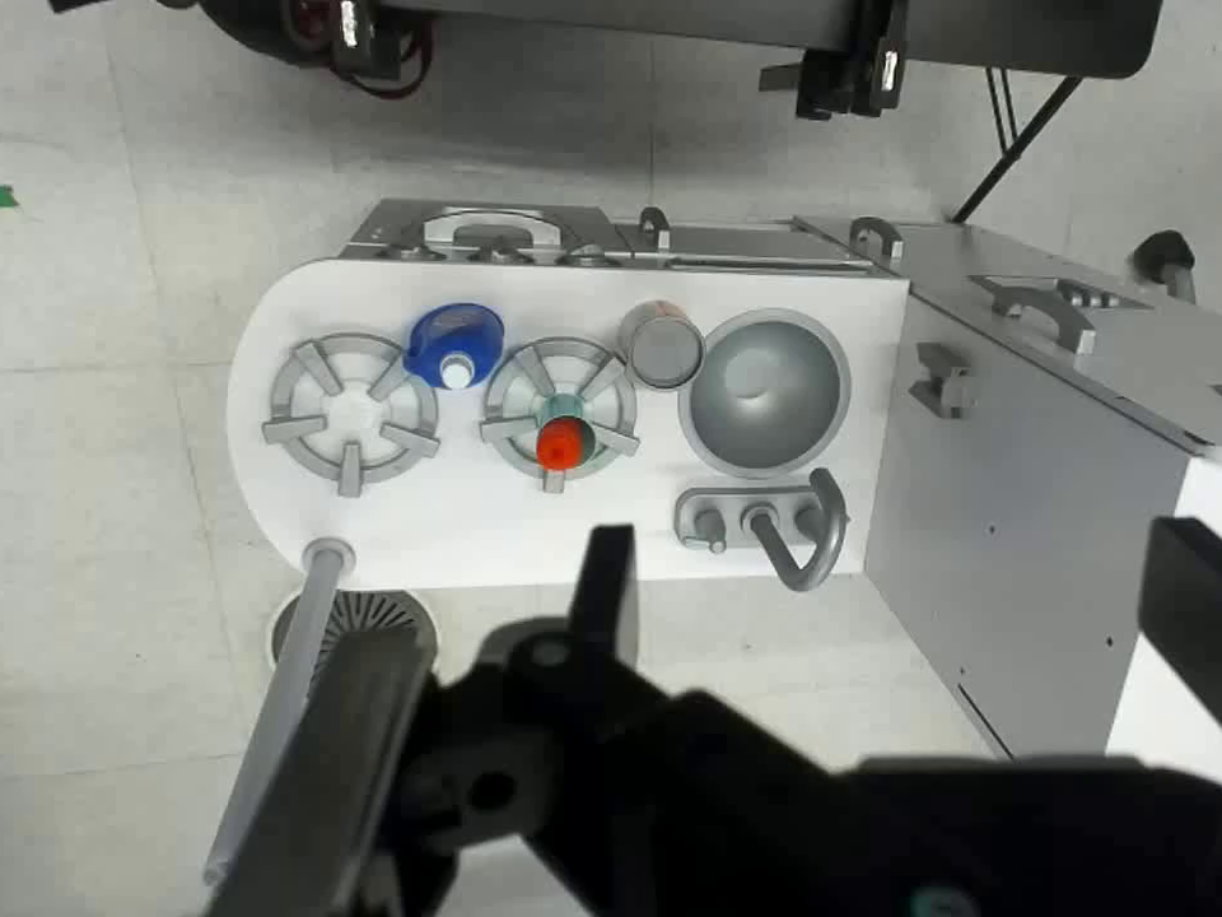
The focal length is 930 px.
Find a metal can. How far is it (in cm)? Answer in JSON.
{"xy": [661, 341], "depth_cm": 75.4}
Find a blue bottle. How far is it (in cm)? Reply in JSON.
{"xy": [457, 335], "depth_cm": 69.7}
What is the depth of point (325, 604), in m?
0.786
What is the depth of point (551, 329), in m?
0.788
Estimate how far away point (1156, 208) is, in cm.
134.7
